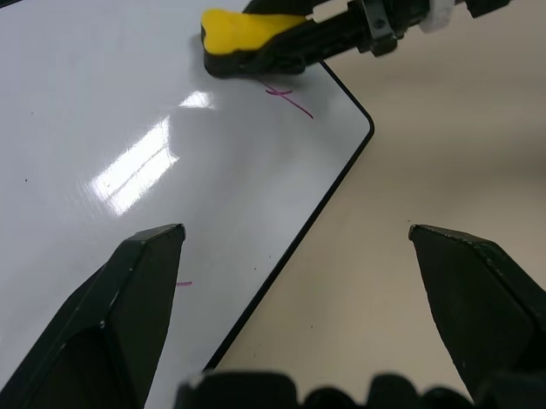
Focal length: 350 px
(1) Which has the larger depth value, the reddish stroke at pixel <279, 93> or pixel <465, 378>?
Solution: the reddish stroke at pixel <279, 93>
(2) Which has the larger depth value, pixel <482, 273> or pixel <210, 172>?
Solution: pixel <210, 172>
